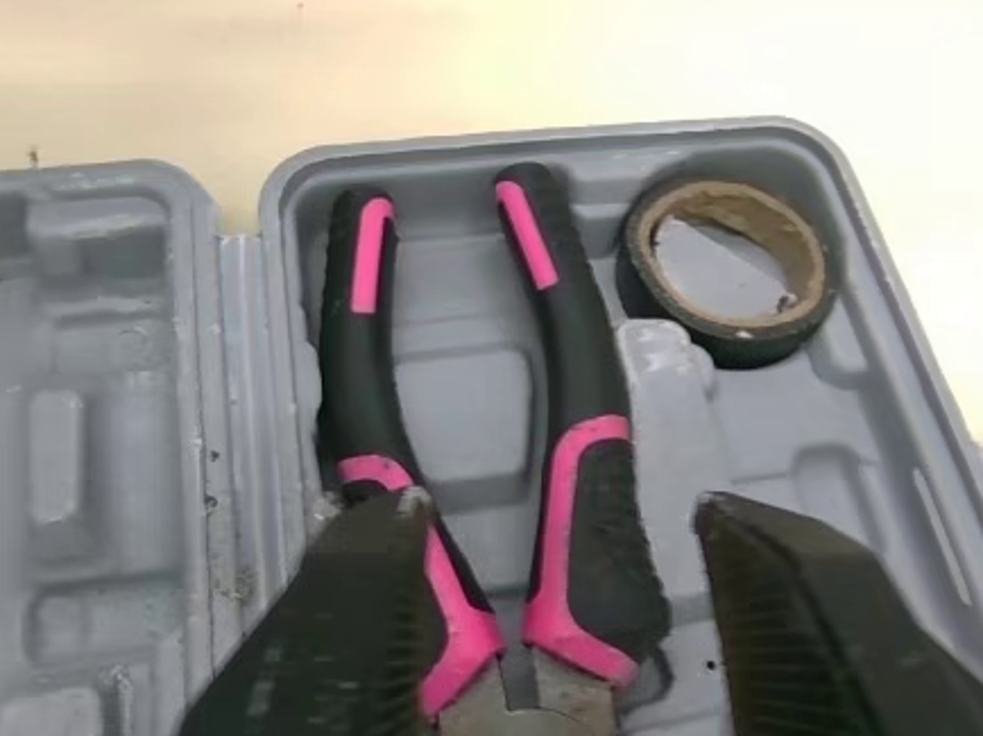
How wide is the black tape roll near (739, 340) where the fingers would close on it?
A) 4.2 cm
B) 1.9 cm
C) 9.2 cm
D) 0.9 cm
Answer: A
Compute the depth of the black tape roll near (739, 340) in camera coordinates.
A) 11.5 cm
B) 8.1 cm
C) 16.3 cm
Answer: C
